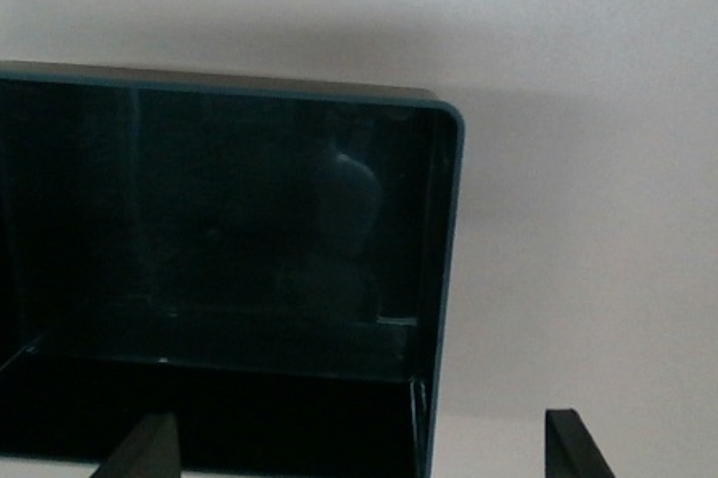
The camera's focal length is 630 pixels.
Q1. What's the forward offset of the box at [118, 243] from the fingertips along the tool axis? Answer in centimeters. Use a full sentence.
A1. To be level with the box, the gripper must still advance 29.5 centimeters.

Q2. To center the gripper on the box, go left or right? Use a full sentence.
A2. From the hand's current position, the box is to the left.

